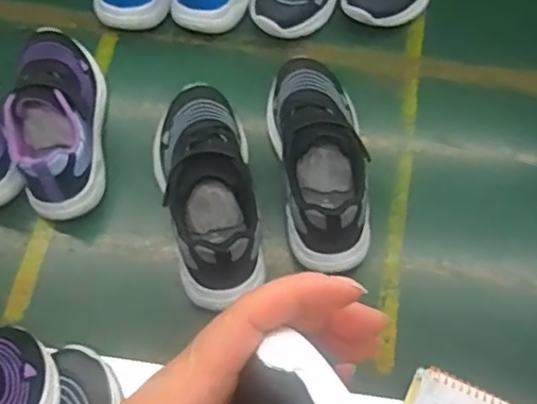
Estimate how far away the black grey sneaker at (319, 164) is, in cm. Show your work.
Opposite edges: (302, 56), (343, 273)
True span across the line of sight ≈ 21.4 cm
Apparent span = √((343 − 302)² + (273 − 56)²) = 221 px
Focal length ≈ 650 px
Distance from the camera = focal length × true span ÷ apparent span = 650 × 21.4 ÷ 221 = 62.9 cm
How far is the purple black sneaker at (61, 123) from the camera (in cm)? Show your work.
Opposite edges: (55, 28), (52, 221)
True span across the line of sight ≈ 19.2 cm
Apparent span = √((55 − 52)² + (221 − 28)²) = 193 px
Distance from the camera = focal length × true span ÷ apparent span = 650 × 19.2 ÷ 193 = 64.7 cm
